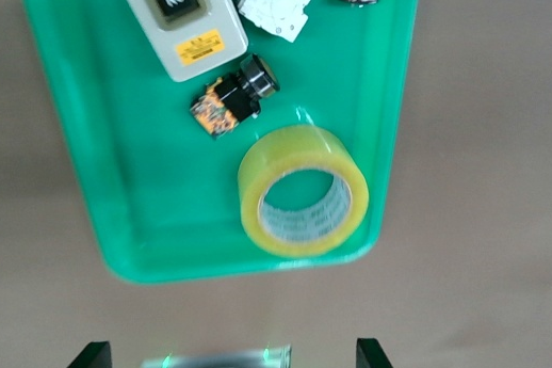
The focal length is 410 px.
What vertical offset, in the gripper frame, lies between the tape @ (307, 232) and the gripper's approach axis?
Up 0.5 cm.

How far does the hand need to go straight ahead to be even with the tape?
22.3 cm.

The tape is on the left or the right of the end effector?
Right.

